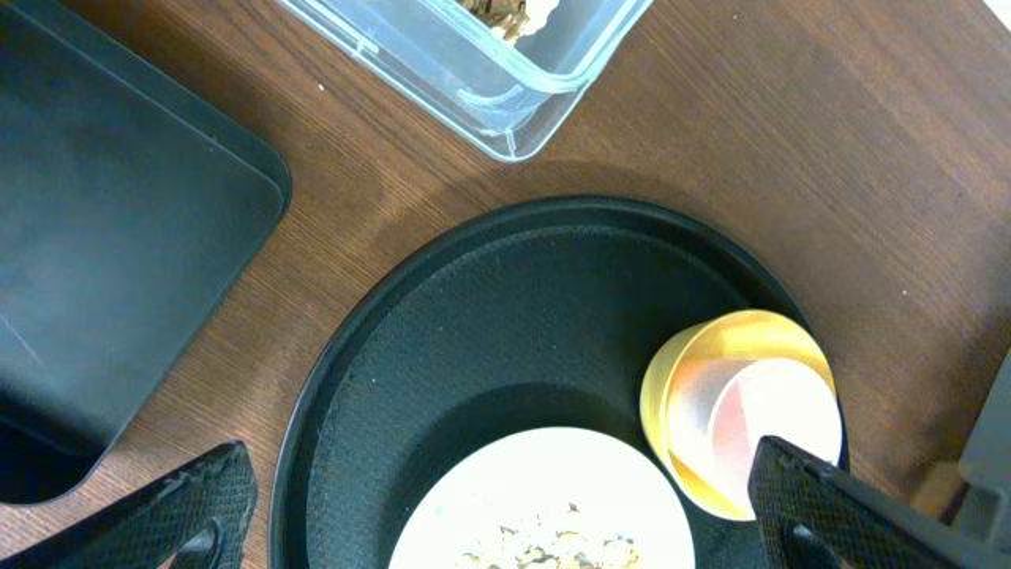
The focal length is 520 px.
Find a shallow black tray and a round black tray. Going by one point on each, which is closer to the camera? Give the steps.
Shallow black tray: at (146, 190), depth ~ 26.0 cm
Round black tray: at (496, 345), depth ~ 30.6 cm
Depths: 26.0 < 30.6
Closer: shallow black tray
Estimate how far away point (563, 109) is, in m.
0.317
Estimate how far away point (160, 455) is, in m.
0.260
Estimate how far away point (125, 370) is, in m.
0.255
